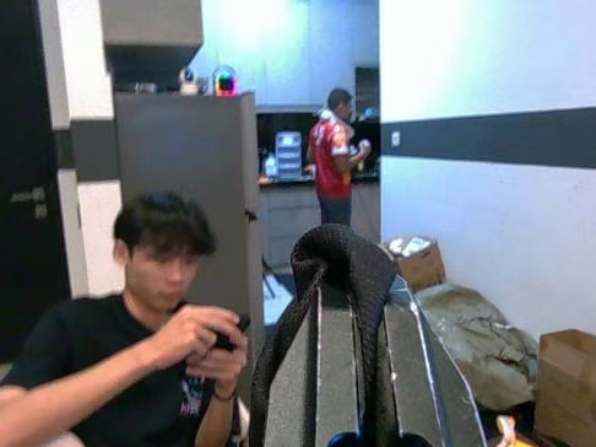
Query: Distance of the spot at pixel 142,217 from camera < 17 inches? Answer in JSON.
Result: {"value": false}
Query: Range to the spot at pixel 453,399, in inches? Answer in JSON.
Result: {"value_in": 2.8}
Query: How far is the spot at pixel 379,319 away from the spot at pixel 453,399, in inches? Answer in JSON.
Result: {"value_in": 0.7}
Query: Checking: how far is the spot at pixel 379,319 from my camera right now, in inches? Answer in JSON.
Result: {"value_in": 3.2}
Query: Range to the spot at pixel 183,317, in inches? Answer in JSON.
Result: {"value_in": 29.3}
